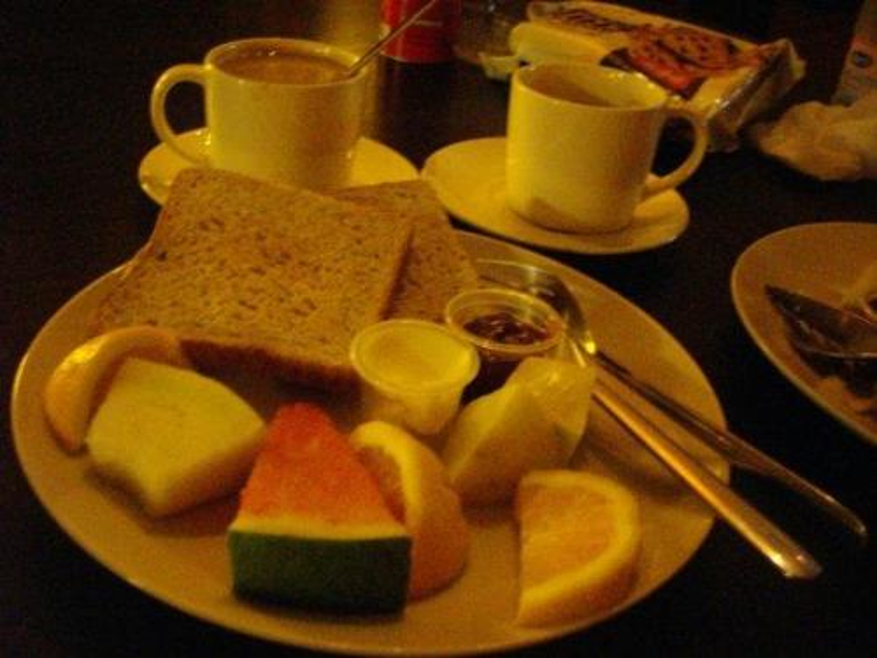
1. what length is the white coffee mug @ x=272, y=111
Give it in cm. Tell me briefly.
Around 10 cm long.
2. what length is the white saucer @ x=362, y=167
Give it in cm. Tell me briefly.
Around 14 cm long.
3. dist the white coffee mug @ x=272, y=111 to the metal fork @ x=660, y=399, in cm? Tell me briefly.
It comes to 24 cm.
